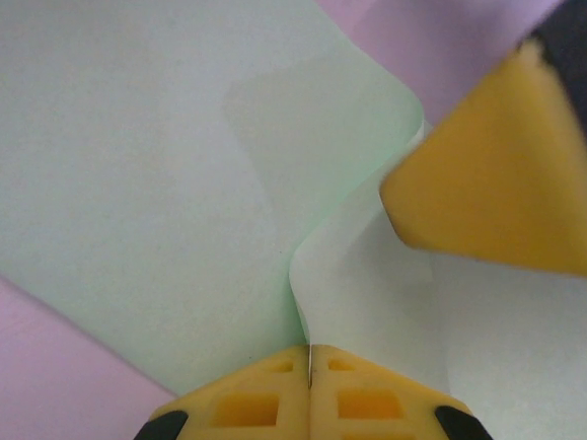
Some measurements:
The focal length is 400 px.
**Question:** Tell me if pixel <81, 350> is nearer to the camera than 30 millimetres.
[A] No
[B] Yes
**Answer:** A

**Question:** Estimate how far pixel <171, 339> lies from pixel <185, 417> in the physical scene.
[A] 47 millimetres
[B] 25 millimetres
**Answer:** B

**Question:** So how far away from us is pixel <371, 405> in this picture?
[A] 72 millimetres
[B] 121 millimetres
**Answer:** A

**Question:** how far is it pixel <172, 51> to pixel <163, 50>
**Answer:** 2 millimetres.

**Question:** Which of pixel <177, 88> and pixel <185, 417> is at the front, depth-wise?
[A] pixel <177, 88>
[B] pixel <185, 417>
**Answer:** B

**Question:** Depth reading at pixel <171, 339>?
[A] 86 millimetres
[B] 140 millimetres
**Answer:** A

